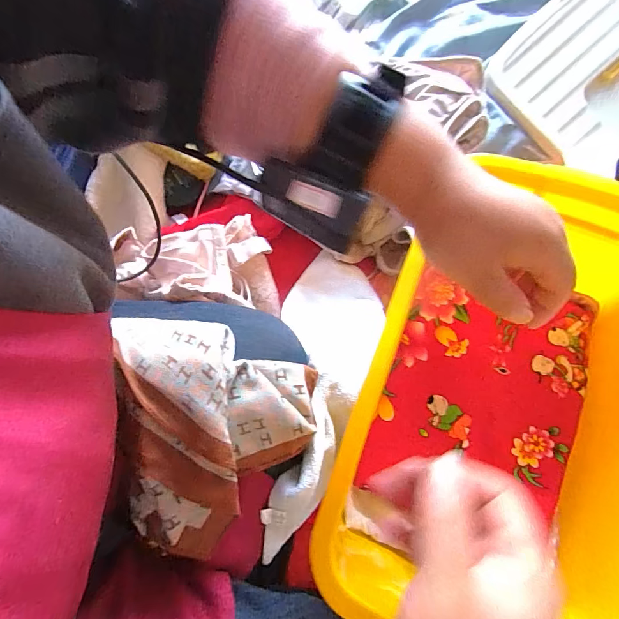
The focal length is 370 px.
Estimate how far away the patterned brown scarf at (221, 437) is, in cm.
33.4
